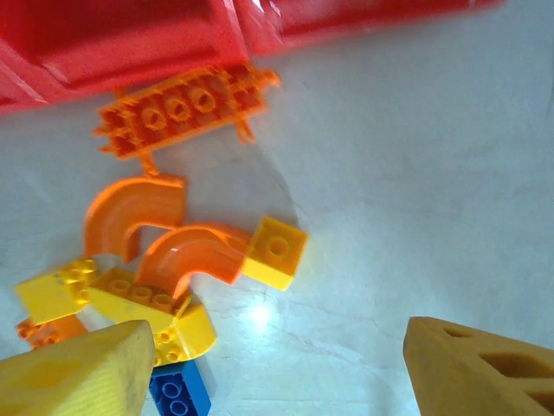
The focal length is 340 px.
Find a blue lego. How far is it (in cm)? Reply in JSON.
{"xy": [177, 389], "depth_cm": 24.5}
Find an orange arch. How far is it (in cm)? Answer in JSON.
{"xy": [133, 203], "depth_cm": 22.2}
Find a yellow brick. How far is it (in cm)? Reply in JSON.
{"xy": [275, 249], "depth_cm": 21.0}
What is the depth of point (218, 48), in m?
0.17
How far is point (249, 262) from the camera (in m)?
0.21
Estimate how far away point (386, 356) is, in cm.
24.1
